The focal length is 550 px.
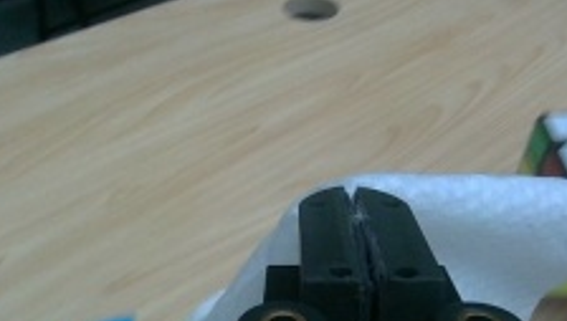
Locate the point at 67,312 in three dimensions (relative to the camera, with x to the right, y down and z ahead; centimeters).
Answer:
(-10.8, 7.6, 26.9)

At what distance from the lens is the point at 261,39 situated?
0.46 meters

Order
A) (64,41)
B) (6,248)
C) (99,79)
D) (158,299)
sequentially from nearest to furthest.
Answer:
1. (158,299)
2. (6,248)
3. (99,79)
4. (64,41)

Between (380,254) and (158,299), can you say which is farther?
(158,299)

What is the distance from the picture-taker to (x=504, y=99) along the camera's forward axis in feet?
1.33

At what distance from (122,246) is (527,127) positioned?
280 millimetres

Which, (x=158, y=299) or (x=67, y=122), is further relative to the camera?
(x=67, y=122)

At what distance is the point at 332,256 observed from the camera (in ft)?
0.27

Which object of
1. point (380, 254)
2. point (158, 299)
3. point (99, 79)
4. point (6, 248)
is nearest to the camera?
point (380, 254)

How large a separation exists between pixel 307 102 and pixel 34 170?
0.19 metres

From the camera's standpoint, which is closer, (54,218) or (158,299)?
(158,299)

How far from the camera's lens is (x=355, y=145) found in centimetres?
36.5

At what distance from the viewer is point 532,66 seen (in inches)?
17.21

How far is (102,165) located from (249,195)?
0.10m

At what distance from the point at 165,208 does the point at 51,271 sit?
71mm

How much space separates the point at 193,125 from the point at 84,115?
0.08 meters

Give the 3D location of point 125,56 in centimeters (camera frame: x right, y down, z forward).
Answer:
(-12.4, -8.0, 44.3)

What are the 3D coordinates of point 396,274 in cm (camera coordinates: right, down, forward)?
(1.6, 1.6, 7.7)

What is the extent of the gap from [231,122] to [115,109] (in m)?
0.08

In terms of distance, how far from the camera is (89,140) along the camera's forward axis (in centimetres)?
36.7

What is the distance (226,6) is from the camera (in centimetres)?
50.5

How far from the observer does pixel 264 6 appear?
50.6 cm

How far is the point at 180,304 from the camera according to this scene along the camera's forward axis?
27.3cm
